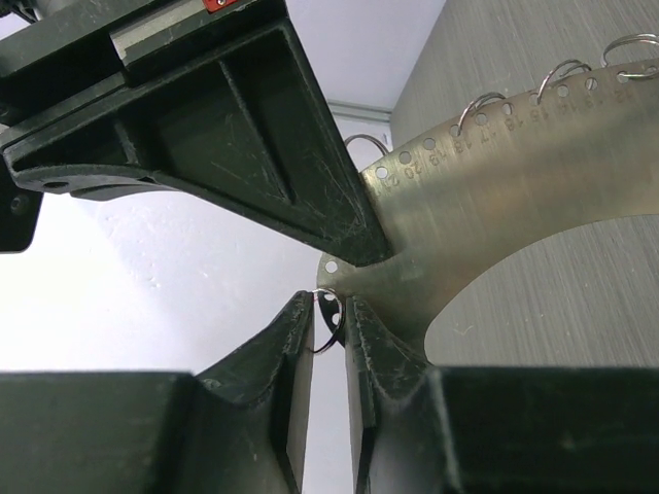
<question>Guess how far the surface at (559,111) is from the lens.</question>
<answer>about 14.6 cm</answer>
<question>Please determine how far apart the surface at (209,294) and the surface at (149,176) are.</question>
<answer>about 67.8 cm</answer>
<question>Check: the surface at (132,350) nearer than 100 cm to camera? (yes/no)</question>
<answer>yes</answer>
